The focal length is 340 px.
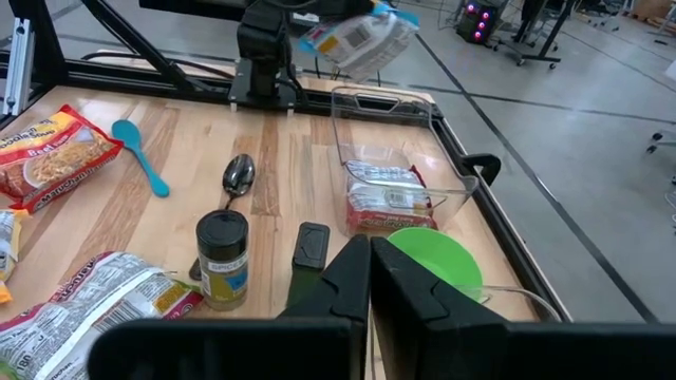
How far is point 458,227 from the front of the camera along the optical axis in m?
0.517

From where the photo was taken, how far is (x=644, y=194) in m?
2.528

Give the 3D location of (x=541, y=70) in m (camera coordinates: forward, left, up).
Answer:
(4.467, -2.655, 1.607)

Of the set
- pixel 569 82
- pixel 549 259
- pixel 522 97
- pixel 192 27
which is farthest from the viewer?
pixel 569 82

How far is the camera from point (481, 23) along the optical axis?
4.732 meters

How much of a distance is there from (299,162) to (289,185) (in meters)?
0.061

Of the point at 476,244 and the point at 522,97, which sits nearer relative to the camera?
the point at 476,244

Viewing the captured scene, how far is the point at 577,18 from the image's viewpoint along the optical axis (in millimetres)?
5998

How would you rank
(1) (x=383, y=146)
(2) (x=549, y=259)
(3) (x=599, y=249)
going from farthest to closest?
(3) (x=599, y=249) > (2) (x=549, y=259) > (1) (x=383, y=146)

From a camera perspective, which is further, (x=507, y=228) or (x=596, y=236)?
(x=596, y=236)

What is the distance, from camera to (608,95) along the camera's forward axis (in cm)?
411.5

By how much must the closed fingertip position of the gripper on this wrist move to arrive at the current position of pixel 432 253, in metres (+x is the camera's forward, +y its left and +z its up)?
(0.333, -0.110, -0.060)

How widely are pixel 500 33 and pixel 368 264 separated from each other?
611.6cm

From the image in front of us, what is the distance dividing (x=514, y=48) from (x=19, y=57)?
5.431 meters

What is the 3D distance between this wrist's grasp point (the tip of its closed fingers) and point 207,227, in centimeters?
22.5

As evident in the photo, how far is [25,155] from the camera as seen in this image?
1.308ft

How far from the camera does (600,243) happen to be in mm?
2008

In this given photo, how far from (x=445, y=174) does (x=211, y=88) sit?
1.532 ft

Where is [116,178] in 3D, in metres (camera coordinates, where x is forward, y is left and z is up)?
(0.464, 0.302, 0.019)

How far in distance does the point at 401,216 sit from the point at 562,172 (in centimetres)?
265.7

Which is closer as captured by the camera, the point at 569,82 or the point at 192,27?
the point at 192,27

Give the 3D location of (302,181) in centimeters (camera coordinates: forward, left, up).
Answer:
(53.4, 5.6, 1.8)

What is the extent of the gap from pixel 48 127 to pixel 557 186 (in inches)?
108.15

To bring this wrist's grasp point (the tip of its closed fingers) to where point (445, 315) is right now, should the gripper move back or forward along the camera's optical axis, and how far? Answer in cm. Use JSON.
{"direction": "back", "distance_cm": 5.0}

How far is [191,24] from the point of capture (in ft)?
10.974

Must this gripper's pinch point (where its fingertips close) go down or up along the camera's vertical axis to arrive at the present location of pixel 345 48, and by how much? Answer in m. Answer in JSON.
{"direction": "up", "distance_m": 0.212}

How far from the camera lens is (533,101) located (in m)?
3.578
